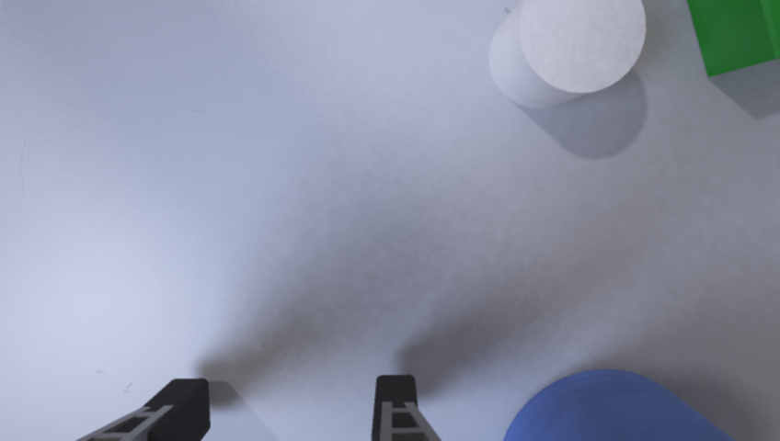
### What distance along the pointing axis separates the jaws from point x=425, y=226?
That'd be 0.9cm.

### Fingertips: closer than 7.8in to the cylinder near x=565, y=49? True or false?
true

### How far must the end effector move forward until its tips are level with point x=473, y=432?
1.1cm forward.

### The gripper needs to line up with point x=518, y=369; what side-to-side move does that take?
About 6.3cm right.

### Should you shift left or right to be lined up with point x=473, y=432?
The answer is right.

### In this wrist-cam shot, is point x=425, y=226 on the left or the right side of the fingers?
Hmm, right.

